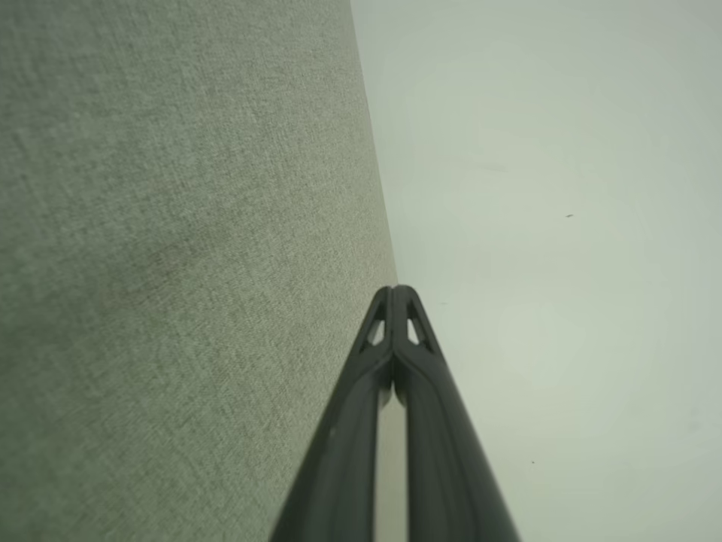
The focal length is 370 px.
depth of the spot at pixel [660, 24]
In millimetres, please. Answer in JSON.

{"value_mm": 298}

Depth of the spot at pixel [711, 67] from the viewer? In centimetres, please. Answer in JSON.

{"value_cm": 29.3}

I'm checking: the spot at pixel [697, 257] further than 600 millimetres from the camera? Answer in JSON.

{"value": false}

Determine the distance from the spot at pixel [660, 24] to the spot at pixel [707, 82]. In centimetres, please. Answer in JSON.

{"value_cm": 6.9}

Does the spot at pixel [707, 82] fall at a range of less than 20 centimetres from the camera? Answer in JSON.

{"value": false}

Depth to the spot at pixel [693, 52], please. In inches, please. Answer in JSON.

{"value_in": 11.6}

